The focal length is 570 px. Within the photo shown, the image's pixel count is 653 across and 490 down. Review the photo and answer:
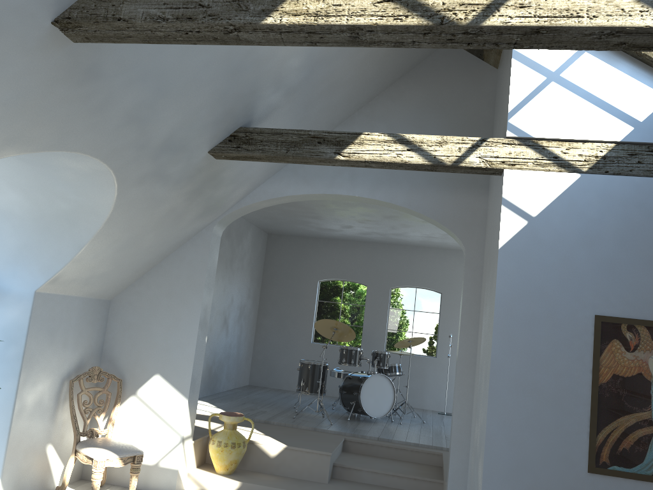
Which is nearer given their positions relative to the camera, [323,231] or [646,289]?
[646,289]

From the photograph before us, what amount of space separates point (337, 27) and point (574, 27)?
97 cm

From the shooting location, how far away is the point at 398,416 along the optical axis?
8.94 metres

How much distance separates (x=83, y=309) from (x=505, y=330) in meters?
3.94

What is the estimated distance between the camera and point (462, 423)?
5.15m

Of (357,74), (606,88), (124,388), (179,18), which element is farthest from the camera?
(124,388)

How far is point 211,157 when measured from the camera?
4.76 m

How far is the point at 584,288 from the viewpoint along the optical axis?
3950 millimetres

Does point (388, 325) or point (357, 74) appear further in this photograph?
point (388, 325)

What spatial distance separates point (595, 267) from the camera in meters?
3.96

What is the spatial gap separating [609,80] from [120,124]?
3.47 meters

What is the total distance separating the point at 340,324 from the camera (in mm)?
8013

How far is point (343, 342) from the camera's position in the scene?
35.1 ft

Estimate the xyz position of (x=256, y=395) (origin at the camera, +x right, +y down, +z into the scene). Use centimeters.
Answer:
(-117, 252, 951)

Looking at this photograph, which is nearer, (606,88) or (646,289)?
(646,289)

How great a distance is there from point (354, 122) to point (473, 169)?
6.01 ft

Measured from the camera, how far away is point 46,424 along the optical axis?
5.11 metres

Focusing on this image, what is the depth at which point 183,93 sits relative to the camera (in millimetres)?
3815

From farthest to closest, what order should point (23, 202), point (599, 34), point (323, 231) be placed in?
1. point (323, 231)
2. point (23, 202)
3. point (599, 34)

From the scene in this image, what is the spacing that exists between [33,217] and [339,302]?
6820 mm

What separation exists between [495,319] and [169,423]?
344 cm

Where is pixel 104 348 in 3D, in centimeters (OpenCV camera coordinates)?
(-232, 107, 590)

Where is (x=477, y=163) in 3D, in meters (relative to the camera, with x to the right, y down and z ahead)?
(1.13, -0.61, 4.24)
